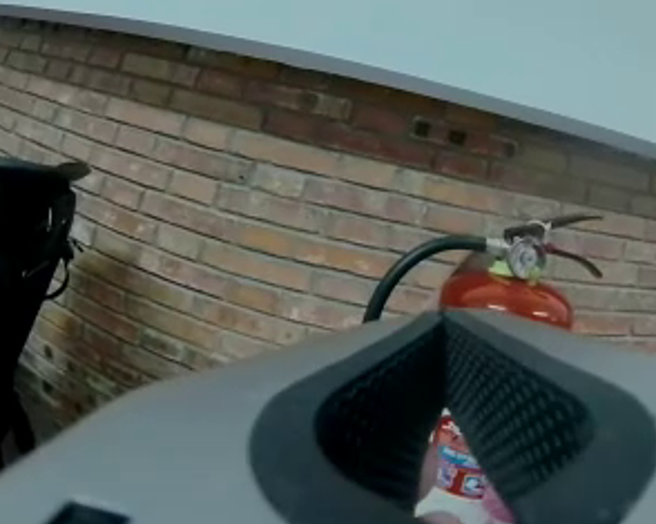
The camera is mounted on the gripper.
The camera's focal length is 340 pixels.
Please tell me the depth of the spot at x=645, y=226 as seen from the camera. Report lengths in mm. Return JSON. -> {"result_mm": 573}
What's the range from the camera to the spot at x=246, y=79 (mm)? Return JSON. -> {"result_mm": 679}
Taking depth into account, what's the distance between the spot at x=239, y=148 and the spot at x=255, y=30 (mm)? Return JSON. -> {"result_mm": 250}
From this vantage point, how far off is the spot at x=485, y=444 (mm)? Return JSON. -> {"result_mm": 96}
